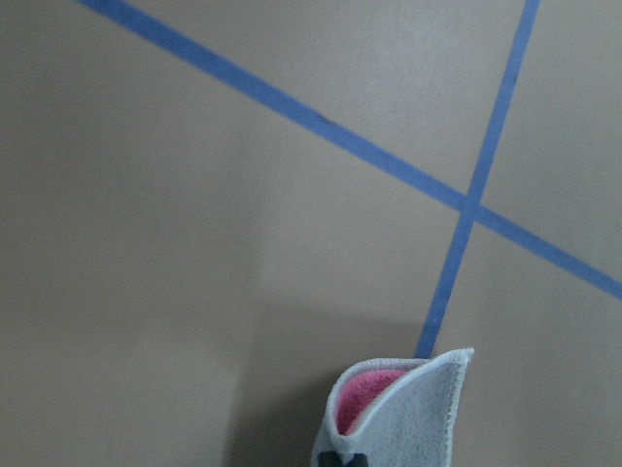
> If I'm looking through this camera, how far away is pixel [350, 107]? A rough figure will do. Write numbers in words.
two hundred twenty-seven millimetres
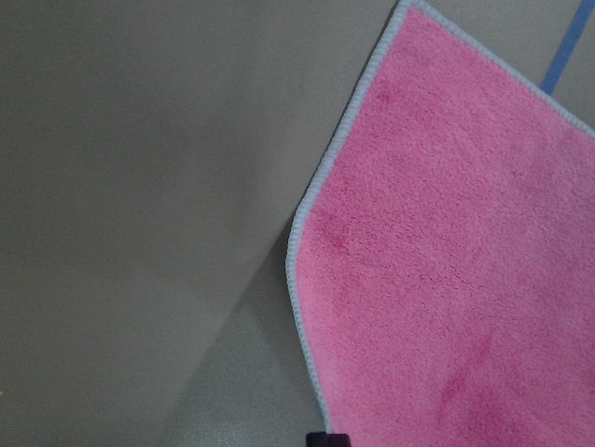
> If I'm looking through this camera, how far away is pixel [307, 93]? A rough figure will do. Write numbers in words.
two hundred eighteen millimetres
